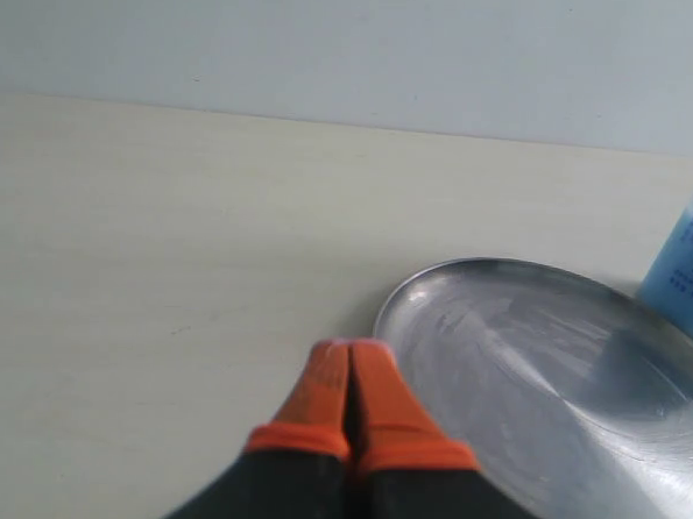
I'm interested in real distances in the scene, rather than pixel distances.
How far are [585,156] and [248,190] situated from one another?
43.3 centimetres

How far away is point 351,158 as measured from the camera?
1.983ft

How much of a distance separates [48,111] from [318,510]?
623 mm

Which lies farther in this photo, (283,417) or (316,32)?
(316,32)

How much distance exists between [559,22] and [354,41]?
231 mm

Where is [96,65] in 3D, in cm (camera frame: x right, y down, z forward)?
(-26.1, -20.3, 59.6)

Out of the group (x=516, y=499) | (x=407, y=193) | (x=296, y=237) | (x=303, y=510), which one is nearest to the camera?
(x=303, y=510)

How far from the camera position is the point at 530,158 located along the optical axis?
2.228ft

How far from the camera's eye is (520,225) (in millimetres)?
545

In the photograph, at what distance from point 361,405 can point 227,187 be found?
446 mm

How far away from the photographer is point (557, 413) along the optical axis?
35.7cm

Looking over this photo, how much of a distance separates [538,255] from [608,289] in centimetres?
7.0

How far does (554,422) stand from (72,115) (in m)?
0.525

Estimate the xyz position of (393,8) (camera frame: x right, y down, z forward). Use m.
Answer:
(0.049, -0.266, 0.598)

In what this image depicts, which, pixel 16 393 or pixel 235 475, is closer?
pixel 235 475

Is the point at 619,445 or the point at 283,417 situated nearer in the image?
the point at 283,417

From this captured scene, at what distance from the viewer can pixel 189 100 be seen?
632 mm

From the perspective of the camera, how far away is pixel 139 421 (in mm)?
315

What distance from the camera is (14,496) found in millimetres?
274

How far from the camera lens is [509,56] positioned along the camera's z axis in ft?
2.129

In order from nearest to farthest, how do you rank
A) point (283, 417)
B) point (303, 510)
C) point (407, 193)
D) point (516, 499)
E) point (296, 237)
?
point (303, 510) < point (283, 417) < point (516, 499) < point (296, 237) < point (407, 193)

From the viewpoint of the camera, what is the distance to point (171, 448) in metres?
0.305

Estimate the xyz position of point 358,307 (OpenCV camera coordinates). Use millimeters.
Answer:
(8, 35, 413)
